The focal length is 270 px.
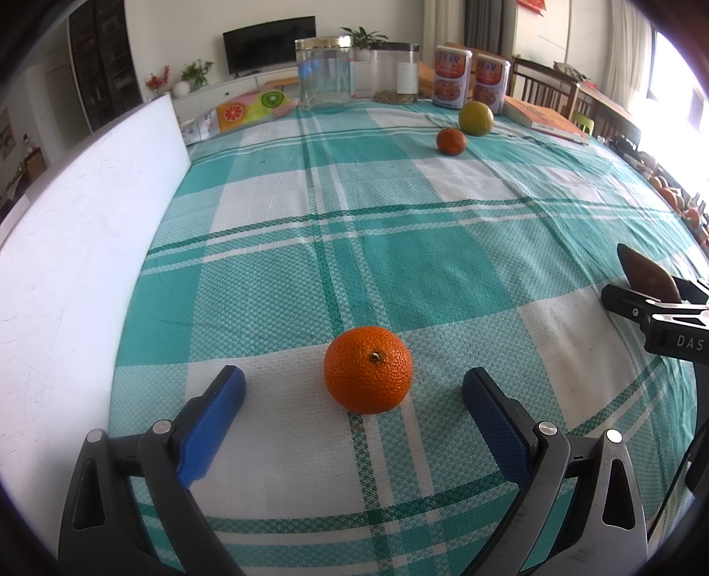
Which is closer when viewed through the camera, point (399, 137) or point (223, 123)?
point (399, 137)

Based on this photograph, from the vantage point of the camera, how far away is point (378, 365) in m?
0.091

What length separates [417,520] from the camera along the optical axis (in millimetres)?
76

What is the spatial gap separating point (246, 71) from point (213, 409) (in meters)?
2.892

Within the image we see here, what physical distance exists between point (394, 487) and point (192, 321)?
0.129 meters

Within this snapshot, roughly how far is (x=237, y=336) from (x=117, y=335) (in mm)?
88

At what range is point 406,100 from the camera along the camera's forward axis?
371mm

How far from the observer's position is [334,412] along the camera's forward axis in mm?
105

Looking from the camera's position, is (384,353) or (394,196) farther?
(394,196)

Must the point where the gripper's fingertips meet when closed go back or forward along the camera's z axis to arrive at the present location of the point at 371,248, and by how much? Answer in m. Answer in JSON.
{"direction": "forward", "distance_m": 0.031}

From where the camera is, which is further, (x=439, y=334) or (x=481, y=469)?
(x=439, y=334)

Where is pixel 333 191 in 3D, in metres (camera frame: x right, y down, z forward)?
(-0.014, -0.079, 0.202)

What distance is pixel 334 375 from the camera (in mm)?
93

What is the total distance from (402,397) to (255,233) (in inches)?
5.47

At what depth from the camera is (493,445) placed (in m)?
0.074

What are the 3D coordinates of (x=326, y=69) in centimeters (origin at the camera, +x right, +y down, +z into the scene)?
(-3.7, -33.8, 31.1)

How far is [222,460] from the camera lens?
3.56 inches

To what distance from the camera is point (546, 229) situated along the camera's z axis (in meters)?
0.174

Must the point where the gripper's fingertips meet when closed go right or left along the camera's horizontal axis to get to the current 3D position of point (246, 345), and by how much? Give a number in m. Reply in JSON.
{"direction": "left", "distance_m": 0.050}

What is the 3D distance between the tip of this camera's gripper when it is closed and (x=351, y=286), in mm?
41

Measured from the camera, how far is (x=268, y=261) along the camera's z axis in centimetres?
15.8

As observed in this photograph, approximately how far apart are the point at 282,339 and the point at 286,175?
0.525 ft

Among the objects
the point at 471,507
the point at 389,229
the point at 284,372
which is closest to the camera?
the point at 471,507

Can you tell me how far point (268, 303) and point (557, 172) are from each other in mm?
358

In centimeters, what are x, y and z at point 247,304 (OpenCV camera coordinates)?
(-5.5, 0.6, 13.9)

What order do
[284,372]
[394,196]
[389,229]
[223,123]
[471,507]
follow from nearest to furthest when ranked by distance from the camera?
1. [471,507]
2. [284,372]
3. [389,229]
4. [394,196]
5. [223,123]

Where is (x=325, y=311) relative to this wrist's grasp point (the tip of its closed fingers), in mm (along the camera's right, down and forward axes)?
(-13, -26, 4)
